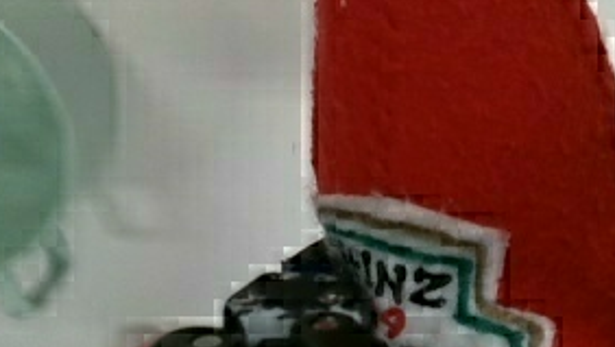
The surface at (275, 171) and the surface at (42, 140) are 111 mm apart.
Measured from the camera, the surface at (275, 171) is 330 mm away.
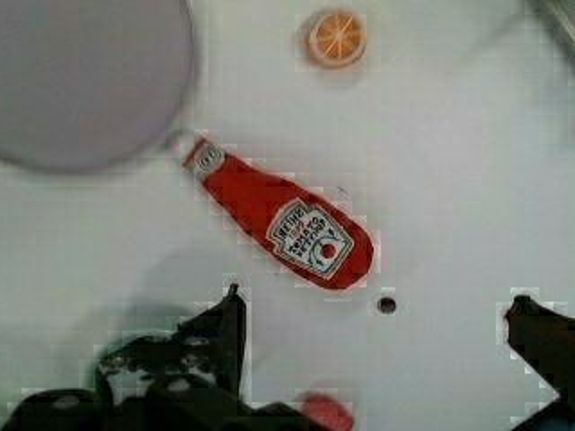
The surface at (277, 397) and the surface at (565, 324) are 360 mm apart.
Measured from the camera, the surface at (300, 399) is 476 mm away.
